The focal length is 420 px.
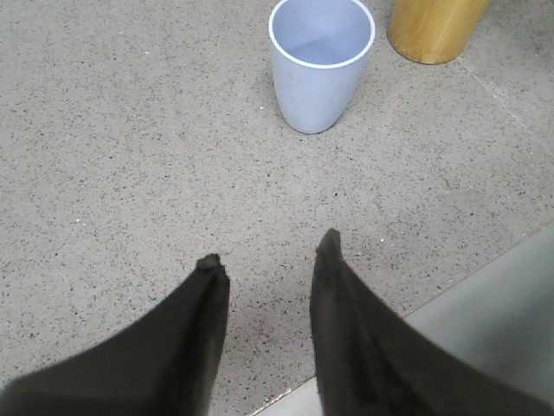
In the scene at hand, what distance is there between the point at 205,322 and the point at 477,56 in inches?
17.54

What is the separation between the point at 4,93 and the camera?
0.415 m

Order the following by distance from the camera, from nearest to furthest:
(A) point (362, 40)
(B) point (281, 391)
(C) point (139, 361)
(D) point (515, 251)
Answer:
(C) point (139, 361) < (B) point (281, 391) < (A) point (362, 40) < (D) point (515, 251)

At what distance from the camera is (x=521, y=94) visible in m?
0.419

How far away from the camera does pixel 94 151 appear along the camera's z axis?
387 mm

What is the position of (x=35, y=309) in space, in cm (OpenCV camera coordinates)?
(-18.4, 9.2, 32.5)

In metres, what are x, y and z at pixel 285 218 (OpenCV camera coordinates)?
(0.006, 0.026, 0.360)

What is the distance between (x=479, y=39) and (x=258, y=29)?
0.767 ft

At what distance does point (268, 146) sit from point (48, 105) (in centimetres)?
21.5

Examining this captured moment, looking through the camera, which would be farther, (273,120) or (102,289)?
(273,120)

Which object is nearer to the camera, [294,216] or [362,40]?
[362,40]

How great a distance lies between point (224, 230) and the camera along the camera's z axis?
1.164ft

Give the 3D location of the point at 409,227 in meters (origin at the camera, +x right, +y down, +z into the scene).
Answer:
(0.110, 0.032, 0.357)

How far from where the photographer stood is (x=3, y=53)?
0.436 m

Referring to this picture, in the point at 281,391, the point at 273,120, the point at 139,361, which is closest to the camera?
the point at 139,361

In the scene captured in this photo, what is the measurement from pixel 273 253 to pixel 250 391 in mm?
102

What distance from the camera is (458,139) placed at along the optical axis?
15.58 inches

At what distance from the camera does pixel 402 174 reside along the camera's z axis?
379 millimetres

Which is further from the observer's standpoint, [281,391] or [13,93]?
[13,93]

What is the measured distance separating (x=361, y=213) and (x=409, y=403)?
0.306 metres

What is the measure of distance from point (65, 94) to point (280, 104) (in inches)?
8.38

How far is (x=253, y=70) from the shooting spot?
430mm

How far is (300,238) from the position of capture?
352 mm
